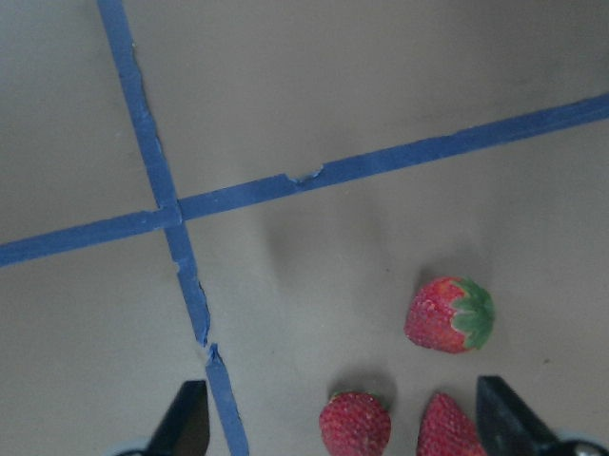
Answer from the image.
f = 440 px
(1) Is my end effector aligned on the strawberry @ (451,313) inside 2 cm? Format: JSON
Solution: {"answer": false}
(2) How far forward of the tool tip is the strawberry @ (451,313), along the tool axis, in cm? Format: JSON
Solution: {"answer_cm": 1.3}
